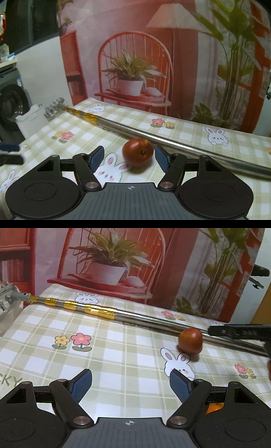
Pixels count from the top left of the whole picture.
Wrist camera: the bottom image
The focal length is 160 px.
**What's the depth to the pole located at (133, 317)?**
392 millimetres

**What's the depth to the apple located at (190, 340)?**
333 millimetres

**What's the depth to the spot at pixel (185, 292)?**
715 millimetres

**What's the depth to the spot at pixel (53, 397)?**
76 millimetres

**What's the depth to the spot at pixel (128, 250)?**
571 millimetres

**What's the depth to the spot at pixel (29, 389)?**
71 millimetres

